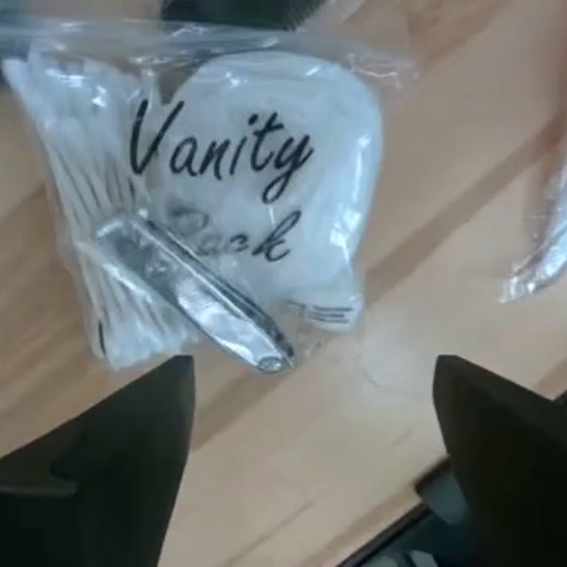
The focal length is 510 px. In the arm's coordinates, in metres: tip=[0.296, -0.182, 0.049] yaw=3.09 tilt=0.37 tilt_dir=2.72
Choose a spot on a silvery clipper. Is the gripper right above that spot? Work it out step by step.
Silvery clipper: at (194, 292)
Going straight down, the gripper lands at: (256, 283)
Gap right in the picture ~ -0.018 m
Gap up in the picture ~ -0.001 m
Picture right, in the arm's axes = (cos(yaw), sin(yaw)) = (cos(3.09), sin(3.09)) = (-0.999, 0.052)
Picture up, in the arm's axes = (-sin(yaw), cos(yaw)) = (-0.052, -0.999)
Move = gap right * picture right + gap up * picture up = -0.018 * (-0.999, 0.052) + (-0.001) * (-0.052, -0.999) = (0.018, 0.000) m
New position = tip + move = (0.296, -0.182) + (0.018, 0.000) = (0.314, -0.182) m
Length of the move = sqrt(0.018**2 + 0.000**2) = 0.018 m
Lined up (within 0.02 m)? 0.018 < 0.02, so yes
